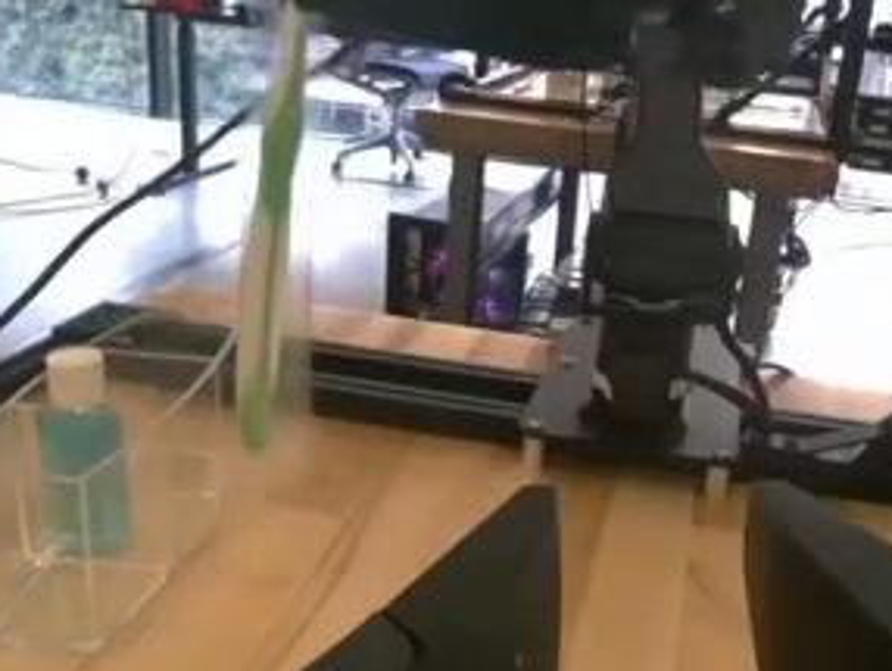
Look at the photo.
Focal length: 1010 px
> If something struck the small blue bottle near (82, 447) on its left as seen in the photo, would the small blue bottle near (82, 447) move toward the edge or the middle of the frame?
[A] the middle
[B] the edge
A
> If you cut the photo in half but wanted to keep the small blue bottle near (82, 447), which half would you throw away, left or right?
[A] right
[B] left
A
